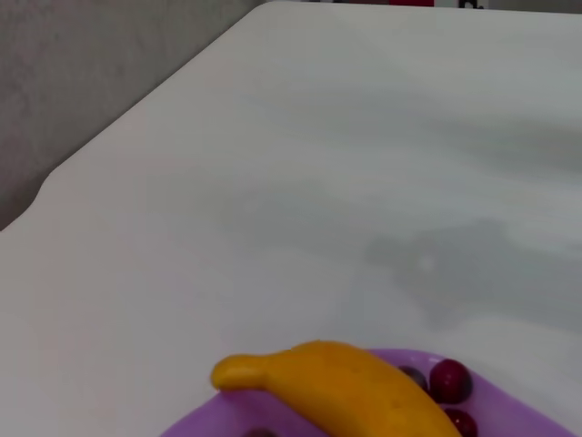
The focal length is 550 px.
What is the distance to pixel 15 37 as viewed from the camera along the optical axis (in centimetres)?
47.7

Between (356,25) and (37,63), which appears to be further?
(356,25)

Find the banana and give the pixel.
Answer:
(356, 387)

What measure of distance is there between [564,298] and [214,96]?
39.6 cm

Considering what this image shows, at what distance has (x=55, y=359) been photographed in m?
0.387

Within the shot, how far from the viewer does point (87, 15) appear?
1.734ft

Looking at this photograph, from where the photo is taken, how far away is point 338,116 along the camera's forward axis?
52.7 centimetres

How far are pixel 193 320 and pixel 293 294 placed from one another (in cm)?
7.2

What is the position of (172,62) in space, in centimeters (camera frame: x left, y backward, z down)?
(12.9, -63.7, -18.1)

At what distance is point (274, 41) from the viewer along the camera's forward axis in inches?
26.04

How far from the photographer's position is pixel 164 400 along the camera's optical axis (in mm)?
348

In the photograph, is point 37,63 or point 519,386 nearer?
point 519,386

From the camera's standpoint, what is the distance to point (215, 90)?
1.986ft

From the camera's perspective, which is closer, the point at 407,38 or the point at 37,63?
the point at 37,63

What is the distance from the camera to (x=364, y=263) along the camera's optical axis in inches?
15.61

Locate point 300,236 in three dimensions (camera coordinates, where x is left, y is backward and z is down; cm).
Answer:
(-1.2, -42.7, 1.2)

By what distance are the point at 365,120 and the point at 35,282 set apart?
315 mm

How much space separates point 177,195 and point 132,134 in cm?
12.2
